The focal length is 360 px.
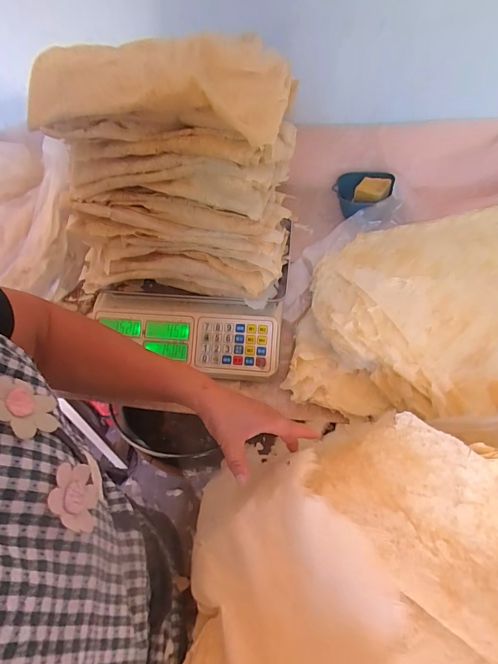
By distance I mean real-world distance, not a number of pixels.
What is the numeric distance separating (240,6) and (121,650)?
880mm

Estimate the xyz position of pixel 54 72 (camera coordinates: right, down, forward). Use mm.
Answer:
(-243, -325, 452)

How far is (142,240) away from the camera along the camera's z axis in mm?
534

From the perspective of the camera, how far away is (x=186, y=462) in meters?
0.839

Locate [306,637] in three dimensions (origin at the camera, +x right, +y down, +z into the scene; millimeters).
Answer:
(47, 249, 294)

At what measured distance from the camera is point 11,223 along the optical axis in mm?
667

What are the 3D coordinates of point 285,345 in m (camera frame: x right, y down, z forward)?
(0.065, 0.024, 0.640)

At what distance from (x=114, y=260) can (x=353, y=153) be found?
62.8cm

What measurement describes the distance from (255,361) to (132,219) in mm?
275

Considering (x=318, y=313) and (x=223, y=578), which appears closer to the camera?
(x=223, y=578)

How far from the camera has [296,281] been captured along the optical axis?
71.8cm

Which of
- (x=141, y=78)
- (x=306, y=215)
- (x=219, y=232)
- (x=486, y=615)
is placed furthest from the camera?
(x=306, y=215)

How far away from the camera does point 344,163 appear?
887 mm

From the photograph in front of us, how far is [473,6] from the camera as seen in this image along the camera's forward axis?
444 millimetres

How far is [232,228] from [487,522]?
1.486ft

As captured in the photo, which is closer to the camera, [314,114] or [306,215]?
[314,114]

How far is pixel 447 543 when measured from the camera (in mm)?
364

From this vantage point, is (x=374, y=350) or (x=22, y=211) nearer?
(x=374, y=350)

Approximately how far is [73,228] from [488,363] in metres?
0.636

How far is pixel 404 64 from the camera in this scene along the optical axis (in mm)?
568

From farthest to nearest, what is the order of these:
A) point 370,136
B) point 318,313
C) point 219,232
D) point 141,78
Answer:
point 370,136
point 318,313
point 219,232
point 141,78

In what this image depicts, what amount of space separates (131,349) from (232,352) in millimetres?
201

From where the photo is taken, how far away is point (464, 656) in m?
0.333
